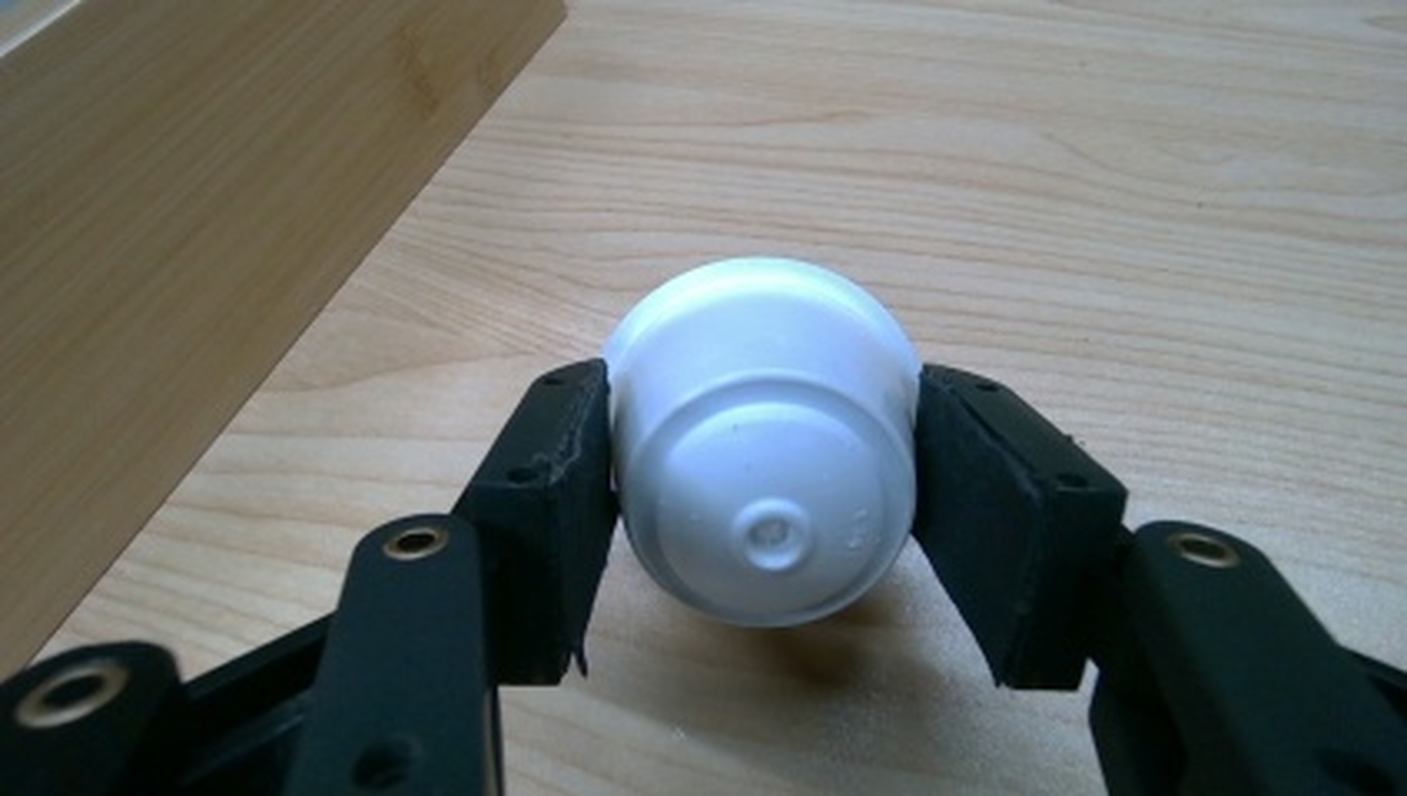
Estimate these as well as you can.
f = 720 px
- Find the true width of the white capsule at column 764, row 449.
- 3.6 centimetres
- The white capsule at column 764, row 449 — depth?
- 8.1 centimetres
